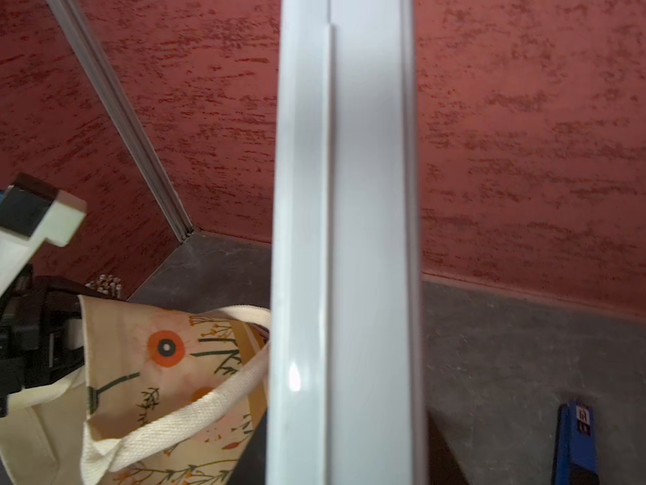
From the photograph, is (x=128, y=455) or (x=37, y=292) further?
(x=37, y=292)

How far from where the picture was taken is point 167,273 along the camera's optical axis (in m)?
0.809

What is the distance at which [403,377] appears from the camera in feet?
0.196

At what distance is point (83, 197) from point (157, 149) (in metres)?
0.171

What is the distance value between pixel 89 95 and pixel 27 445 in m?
0.609

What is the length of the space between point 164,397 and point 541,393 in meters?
0.475

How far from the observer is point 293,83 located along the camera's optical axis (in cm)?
6.7

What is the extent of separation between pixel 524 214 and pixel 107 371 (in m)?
0.531

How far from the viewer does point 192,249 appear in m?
0.851

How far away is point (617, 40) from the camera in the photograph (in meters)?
0.330

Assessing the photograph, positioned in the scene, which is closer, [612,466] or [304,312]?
[304,312]

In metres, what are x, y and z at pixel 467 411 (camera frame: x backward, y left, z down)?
(-0.480, -0.200, 0.214)

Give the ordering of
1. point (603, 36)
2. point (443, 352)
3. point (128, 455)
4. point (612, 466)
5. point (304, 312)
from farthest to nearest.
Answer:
point (443, 352) → point (612, 466) → point (603, 36) → point (128, 455) → point (304, 312)

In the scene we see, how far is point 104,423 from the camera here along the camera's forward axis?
0.231 m

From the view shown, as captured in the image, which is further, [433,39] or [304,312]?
[433,39]

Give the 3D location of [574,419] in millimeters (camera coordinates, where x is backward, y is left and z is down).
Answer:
(-413, -302, 195)

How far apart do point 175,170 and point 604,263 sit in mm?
843

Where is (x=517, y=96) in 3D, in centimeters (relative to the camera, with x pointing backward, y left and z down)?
(-40.1, -24.0, -16.7)

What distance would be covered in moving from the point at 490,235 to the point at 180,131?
62.5cm

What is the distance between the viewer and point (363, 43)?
2.59 inches

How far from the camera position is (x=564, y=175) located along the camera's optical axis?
1.446 ft

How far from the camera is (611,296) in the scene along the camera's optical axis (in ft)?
1.745

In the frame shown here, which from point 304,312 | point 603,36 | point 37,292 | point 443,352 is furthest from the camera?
point 443,352
